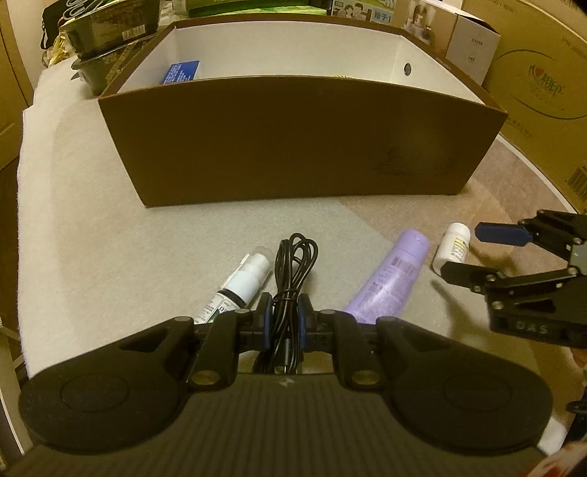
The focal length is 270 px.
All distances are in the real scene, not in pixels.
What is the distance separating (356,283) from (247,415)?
170 millimetres

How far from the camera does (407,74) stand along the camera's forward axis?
1.092 ft

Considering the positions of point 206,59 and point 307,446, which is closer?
point 307,446

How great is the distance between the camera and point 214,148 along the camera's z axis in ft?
0.62

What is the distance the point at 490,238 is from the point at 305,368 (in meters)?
0.19

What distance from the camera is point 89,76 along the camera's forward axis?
1.103 ft

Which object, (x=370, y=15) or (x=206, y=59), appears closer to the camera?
(x=206, y=59)

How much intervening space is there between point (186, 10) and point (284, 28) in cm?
21.7

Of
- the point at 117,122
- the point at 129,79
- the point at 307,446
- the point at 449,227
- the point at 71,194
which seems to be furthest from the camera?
the point at 71,194

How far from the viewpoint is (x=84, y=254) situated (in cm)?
20.3

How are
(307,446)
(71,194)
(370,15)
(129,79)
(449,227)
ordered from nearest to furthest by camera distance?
(307,446) → (129,79) → (449,227) → (71,194) → (370,15)

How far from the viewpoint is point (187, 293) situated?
0.19 meters

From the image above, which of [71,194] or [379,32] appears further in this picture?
[379,32]

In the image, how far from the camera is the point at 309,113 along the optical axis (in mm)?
173

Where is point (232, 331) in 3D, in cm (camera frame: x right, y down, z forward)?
(-1.8, 3.3, 8.8)

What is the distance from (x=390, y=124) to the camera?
18.5 cm

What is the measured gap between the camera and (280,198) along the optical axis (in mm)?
248

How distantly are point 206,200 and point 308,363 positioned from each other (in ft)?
0.53

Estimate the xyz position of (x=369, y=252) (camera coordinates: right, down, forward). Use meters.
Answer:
(0.070, 0.016, 0.222)

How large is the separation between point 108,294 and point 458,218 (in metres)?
0.34

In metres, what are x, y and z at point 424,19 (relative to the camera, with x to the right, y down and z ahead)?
(0.204, -0.314, 0.273)

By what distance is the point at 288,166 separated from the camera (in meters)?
0.21

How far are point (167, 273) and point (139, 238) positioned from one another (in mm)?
46
